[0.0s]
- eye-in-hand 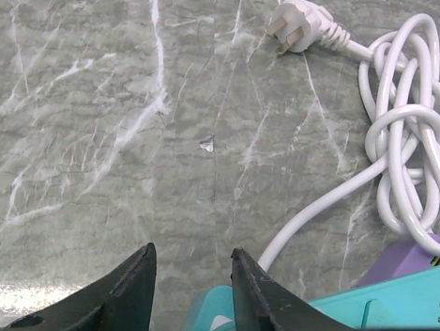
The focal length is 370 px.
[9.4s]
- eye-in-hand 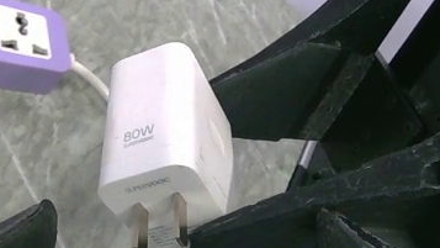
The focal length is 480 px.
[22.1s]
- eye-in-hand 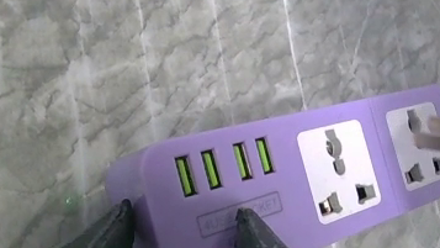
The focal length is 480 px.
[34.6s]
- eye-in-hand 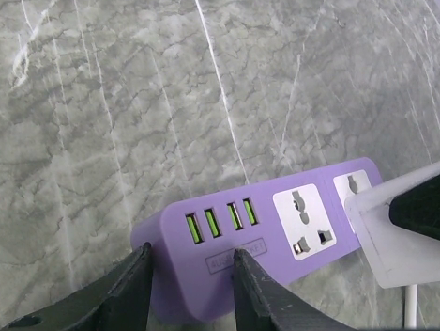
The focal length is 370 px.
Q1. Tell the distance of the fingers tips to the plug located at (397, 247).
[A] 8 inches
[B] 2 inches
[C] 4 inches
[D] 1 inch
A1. [C]

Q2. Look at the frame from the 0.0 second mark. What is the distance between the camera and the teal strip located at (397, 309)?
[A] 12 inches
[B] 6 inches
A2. [B]

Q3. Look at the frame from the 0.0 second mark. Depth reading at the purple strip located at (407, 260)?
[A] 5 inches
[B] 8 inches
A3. [B]

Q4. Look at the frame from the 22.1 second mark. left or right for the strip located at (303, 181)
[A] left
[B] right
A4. [B]

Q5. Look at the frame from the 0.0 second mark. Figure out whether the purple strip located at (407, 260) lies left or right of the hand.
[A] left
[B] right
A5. [B]

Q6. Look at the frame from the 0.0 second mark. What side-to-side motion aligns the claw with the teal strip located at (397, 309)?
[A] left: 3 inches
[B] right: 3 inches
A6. [B]

